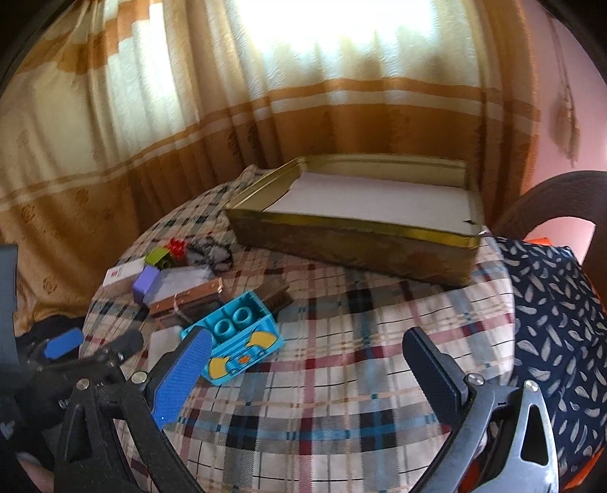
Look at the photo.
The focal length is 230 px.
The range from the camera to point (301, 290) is 21.7 cm.
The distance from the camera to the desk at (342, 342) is 16.2 cm.
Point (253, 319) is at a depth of 15.4 cm.
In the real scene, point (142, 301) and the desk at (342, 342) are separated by 22.4 cm, point to point.
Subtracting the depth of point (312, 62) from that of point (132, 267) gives -17.3 cm.
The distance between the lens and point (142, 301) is 22.0 cm.
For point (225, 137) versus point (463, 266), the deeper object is point (225, 137).
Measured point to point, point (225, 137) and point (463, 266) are 69.9 cm apart.
